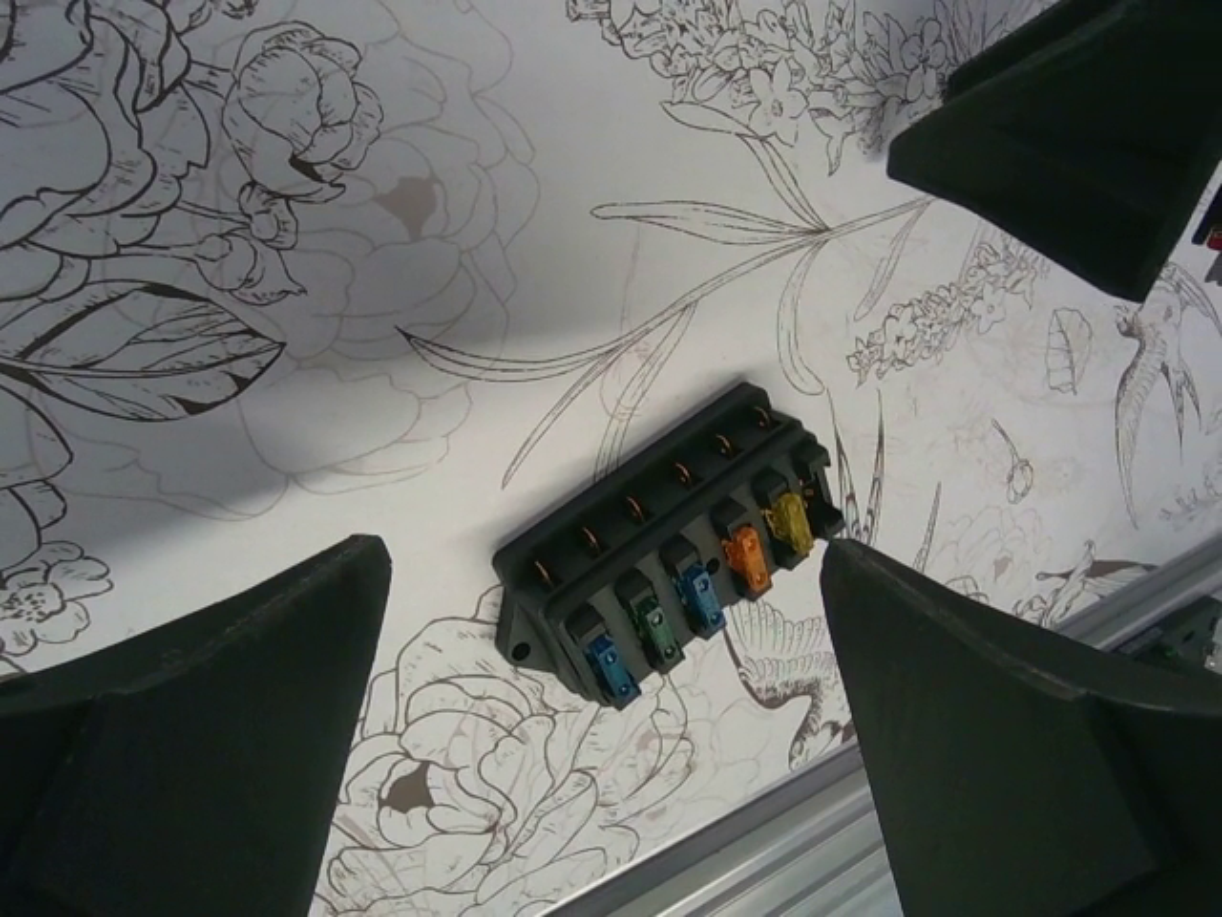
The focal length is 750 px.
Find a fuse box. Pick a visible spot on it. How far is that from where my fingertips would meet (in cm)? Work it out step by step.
Where the fingertips would meet: pixel (580, 551), depth ≈ 15.0 cm
Fuse box: pixel (631, 574), depth ≈ 18.8 cm
Ahead = object depth - fingertip depth = 18.8 - 15.0 = 3.8 cm
Right of the fingertips ≈ 1.1 cm
Down from the fingertips ≈ 1.0 cm
Distance = sqrt(ahead^2 + right^2 + down^2) = sqrt(3.8^2 + 1.1^2 + 1.0^2) = 4.1 cm
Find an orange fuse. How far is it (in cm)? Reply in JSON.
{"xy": [745, 553], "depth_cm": 19.5}
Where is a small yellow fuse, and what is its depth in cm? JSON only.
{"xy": [787, 520], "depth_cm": 20.2}
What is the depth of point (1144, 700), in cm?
6.6
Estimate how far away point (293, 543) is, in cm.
16.9
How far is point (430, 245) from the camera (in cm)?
16.5
